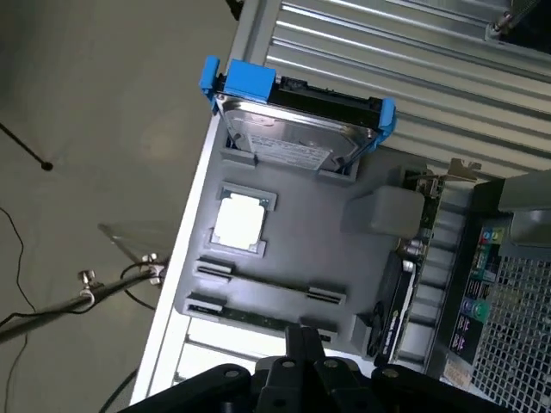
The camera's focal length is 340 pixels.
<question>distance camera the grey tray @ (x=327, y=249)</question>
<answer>I'd say 33.9 cm.</answer>
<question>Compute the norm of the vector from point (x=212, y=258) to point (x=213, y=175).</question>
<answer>8.3 cm</answer>
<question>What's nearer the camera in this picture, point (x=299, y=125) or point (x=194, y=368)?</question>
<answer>The nearer one is point (x=299, y=125).</answer>
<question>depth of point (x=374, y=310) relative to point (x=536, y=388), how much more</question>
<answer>Roughly 9.0 cm.</answer>
